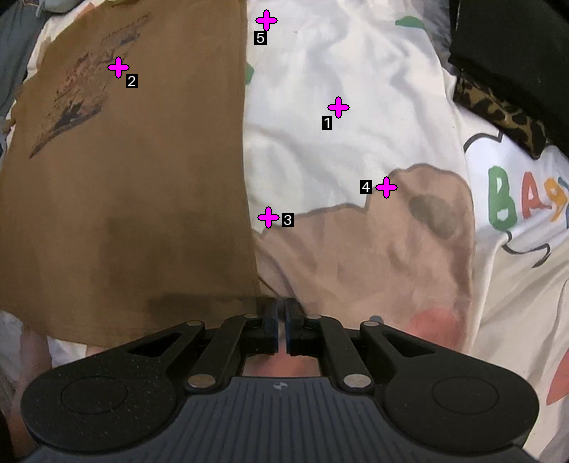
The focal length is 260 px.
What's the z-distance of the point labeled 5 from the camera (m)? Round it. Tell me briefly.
Approximately 0.21 meters.
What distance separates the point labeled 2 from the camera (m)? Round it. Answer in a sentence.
The camera is 0.25 meters from the point labeled 2.
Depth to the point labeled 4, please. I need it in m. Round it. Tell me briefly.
0.15 meters or so.
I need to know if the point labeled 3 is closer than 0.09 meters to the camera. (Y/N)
N
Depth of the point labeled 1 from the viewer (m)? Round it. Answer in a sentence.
That's 0.17 meters.
